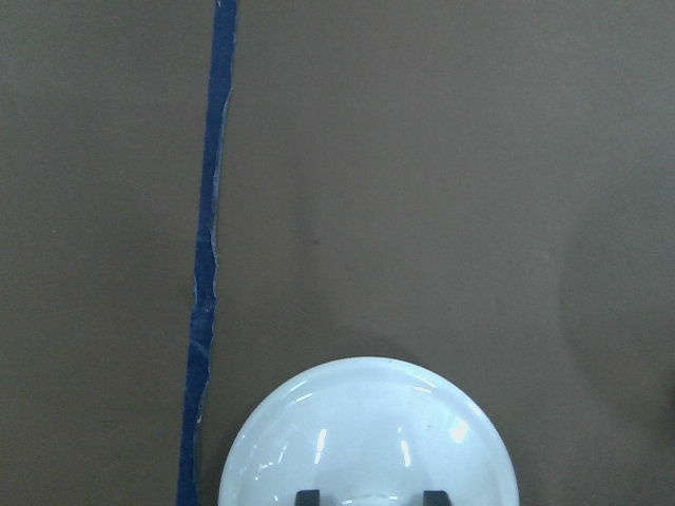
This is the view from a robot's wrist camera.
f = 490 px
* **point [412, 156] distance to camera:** 0.202 m
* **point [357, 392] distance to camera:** 0.178 m
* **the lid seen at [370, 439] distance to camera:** 0.175 m
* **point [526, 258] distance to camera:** 0.201 m
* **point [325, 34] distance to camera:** 0.204 m
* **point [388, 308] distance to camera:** 0.198 m
